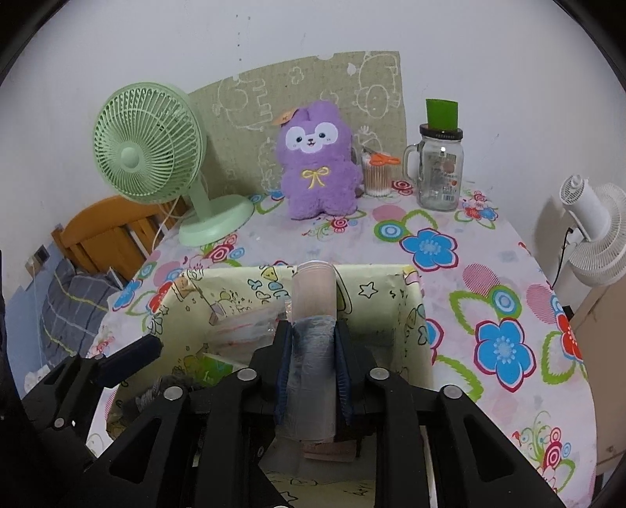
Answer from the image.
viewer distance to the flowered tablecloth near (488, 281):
237 mm
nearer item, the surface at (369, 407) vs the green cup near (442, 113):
The surface at (369, 407)
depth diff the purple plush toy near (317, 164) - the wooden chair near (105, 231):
-264 mm
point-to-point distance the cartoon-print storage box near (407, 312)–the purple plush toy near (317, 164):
297 mm
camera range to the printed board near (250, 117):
415 mm
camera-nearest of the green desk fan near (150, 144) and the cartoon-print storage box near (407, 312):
The cartoon-print storage box
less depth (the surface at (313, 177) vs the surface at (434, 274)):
The surface at (434, 274)
